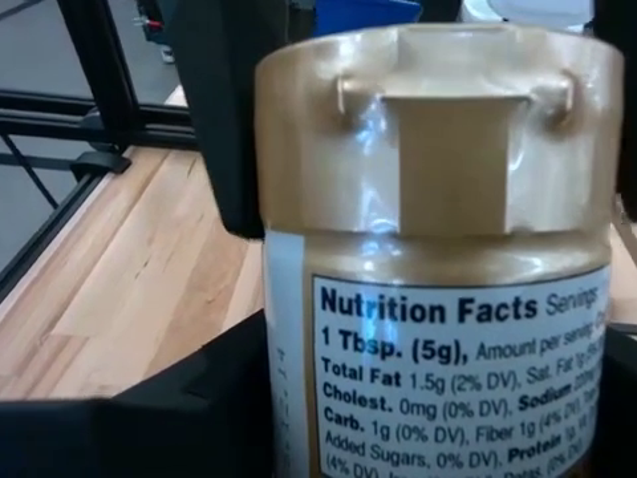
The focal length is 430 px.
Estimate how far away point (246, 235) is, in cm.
7.3
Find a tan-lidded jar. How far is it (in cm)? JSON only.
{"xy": [437, 126], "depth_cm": 5.0}
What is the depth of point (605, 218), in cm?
5.9
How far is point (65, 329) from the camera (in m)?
0.34
